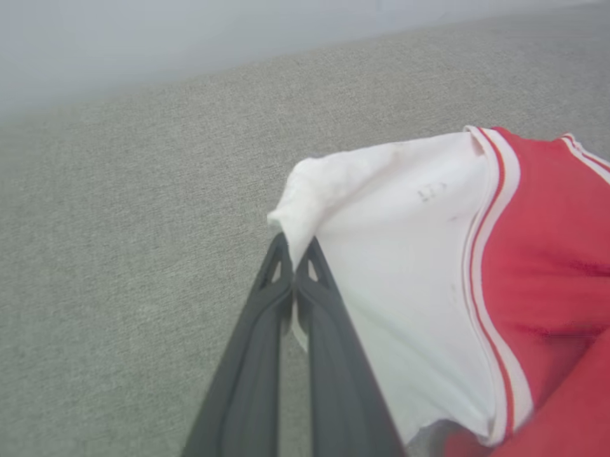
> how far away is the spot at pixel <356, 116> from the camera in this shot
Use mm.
252 mm
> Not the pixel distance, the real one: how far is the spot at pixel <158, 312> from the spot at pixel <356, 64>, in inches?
10.5 in
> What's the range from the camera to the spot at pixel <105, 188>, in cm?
22.4 cm
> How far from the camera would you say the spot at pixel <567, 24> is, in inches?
13.0 in
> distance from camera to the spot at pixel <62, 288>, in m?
0.191 m
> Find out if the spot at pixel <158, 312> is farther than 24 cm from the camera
nope
